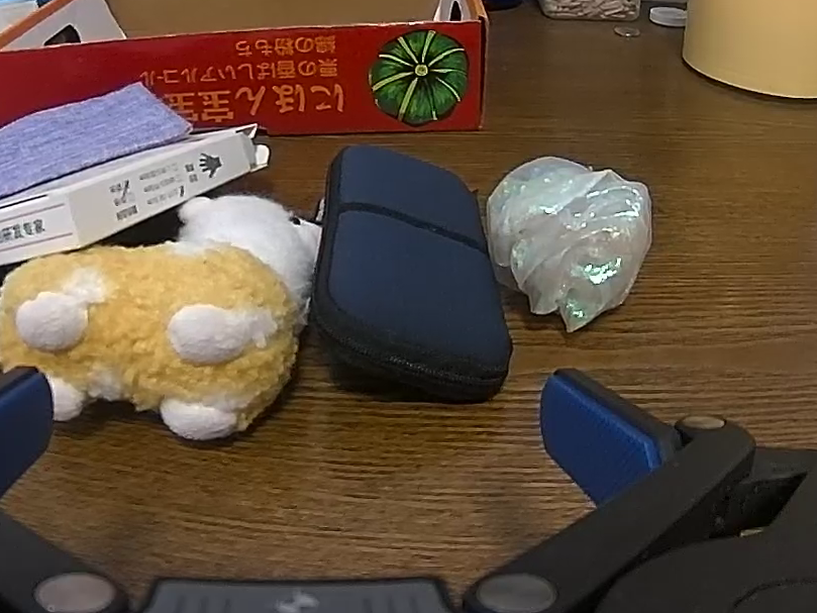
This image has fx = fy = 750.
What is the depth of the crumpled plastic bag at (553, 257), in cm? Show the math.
Actual span ≈ 5.7 cm
Edges: (530, 311), (591, 170)
Apparent span = √((591 − 530)² + (311 − 170)²) = 154 px
Depth = focal length × actual span / apparent span = 750 × 5.7 / 154 = 27.8 cm
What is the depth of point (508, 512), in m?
0.204
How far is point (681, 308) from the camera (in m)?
0.280
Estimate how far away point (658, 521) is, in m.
0.065
